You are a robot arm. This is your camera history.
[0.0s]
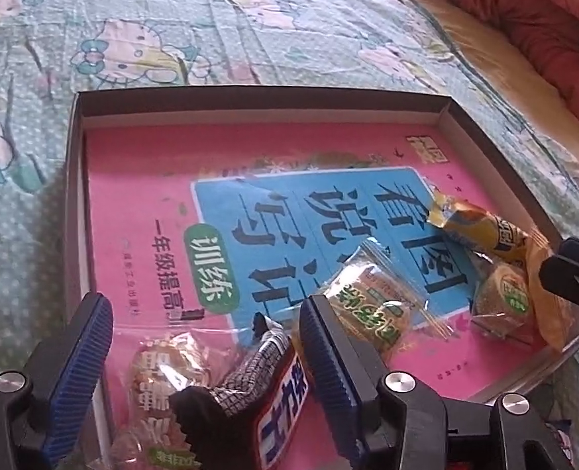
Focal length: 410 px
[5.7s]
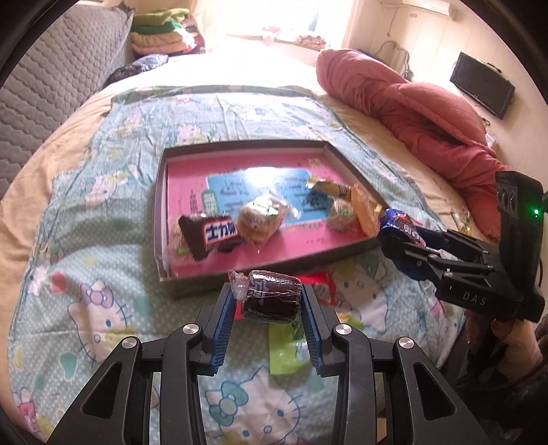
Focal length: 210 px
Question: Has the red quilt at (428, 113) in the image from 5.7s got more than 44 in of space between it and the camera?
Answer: Nope

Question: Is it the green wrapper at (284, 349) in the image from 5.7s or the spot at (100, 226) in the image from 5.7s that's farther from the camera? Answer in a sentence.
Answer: Of the green wrapper at (284, 349) in the image from 5.7s and the spot at (100, 226) in the image from 5.7s, the more distant from the viewpoint is the spot at (100, 226) in the image from 5.7s.

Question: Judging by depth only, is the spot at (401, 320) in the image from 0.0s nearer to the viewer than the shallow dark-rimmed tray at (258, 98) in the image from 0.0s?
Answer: Yep

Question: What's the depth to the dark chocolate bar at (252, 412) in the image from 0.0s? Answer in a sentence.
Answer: Relative to the camera, the dark chocolate bar at (252, 412) in the image from 0.0s sits at a depth of 4.1 in.

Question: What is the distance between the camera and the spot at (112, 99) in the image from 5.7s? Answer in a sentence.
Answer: The distance between the lens and the spot at (112, 99) in the image from 5.7s is 15.5 in.

